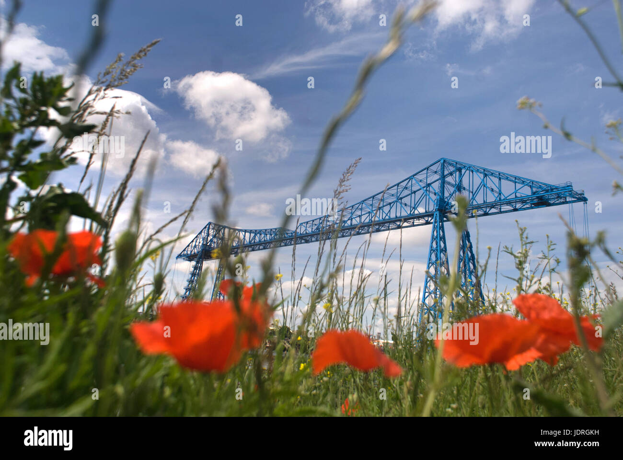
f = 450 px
length (the poppy petal at pixel x=351, y=352): 5.6 centimeters
the red poppy flower at pixel x=203, y=333 end-to-end length: 6.8 centimeters
proximity winner the red poppy flower at pixel x=203, y=333 vs the poppy petal at pixel x=351, y=352: the red poppy flower
